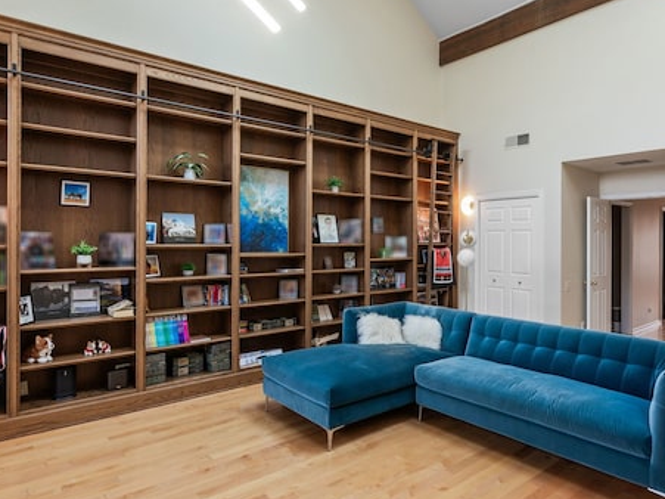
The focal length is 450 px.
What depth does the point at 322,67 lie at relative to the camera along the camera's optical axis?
528 cm

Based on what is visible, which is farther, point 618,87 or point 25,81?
point 618,87

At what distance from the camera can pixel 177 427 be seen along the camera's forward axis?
357 cm

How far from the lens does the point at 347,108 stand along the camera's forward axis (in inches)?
207

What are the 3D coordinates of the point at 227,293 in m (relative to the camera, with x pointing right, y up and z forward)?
(-1.01, -0.42, 4.49)

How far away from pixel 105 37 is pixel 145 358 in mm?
2751

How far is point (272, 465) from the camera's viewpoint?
293 cm

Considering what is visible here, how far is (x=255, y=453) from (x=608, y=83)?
5129mm

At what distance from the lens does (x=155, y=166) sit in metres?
4.27

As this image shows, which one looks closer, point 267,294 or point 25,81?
point 25,81

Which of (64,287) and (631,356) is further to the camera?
(64,287)

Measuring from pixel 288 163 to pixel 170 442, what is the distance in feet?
9.35

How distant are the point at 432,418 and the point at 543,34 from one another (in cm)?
476

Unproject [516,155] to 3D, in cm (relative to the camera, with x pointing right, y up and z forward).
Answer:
(243, 124, 575)

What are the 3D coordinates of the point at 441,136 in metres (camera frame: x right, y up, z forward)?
(1.55, 1.60, 6.24)

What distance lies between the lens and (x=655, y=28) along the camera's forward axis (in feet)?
14.5

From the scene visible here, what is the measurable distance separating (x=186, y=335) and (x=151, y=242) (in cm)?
91

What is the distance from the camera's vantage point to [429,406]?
11.3 ft

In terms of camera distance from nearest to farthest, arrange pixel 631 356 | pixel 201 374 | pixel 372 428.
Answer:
1. pixel 631 356
2. pixel 372 428
3. pixel 201 374

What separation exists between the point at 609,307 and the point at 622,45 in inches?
131

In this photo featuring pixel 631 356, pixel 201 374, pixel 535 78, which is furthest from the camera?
pixel 535 78

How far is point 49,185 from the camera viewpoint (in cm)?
376

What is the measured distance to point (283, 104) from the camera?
15.6 feet
